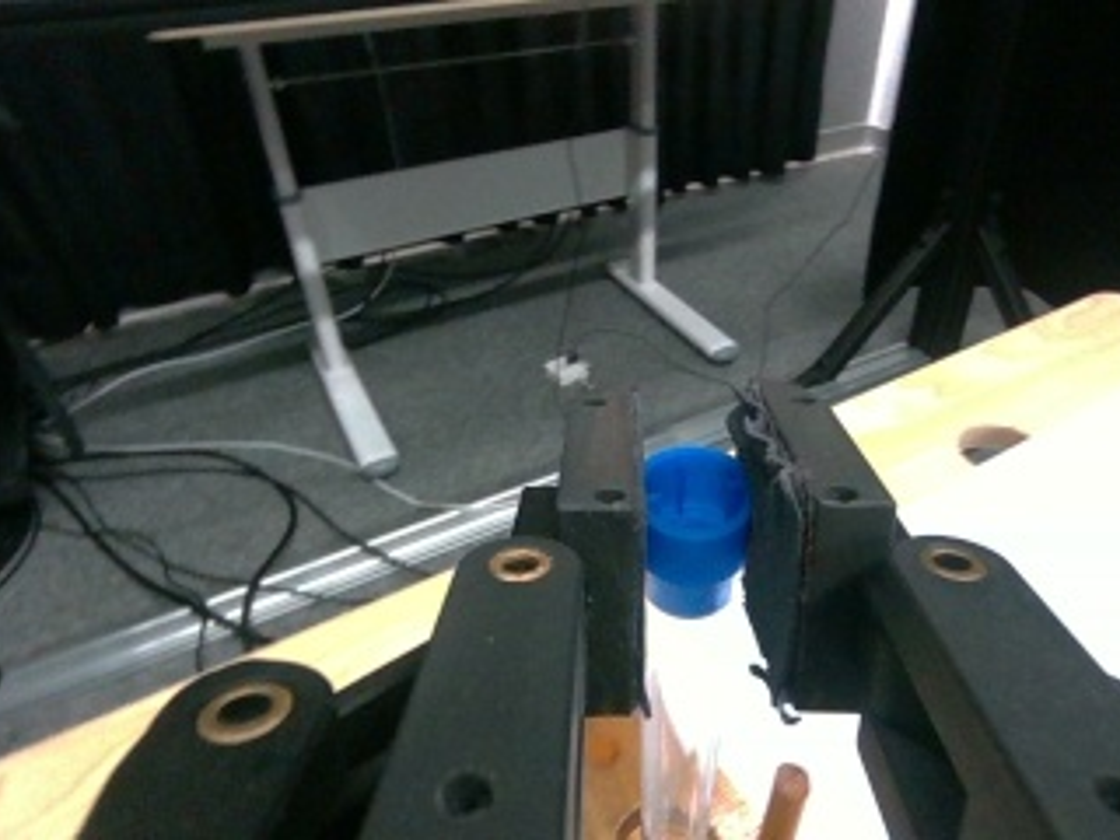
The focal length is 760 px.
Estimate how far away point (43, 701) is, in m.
1.01
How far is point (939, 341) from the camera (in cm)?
156.6
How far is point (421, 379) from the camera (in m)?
1.60
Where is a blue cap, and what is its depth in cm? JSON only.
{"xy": [701, 547], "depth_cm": 9.0}
